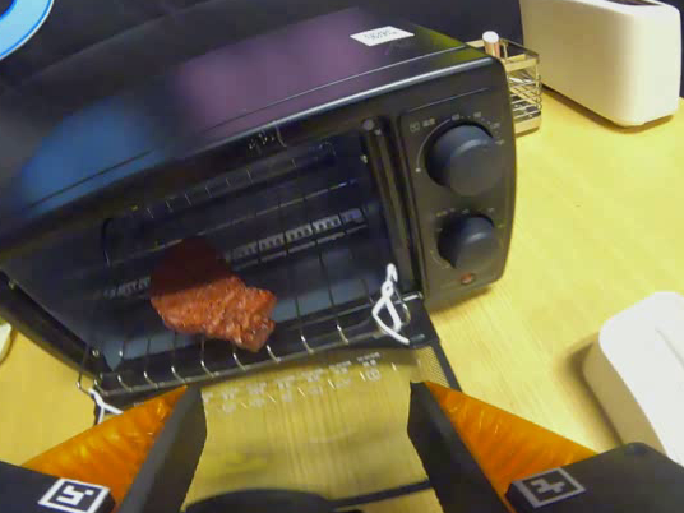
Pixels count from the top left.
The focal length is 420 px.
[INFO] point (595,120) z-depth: 0.430 metres
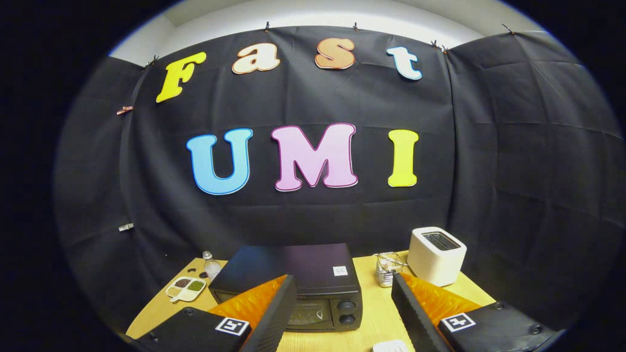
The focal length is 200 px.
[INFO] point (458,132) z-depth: 0.928 metres
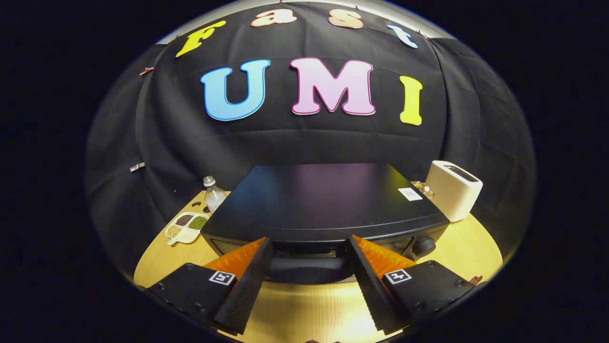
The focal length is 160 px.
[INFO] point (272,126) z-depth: 0.618 metres
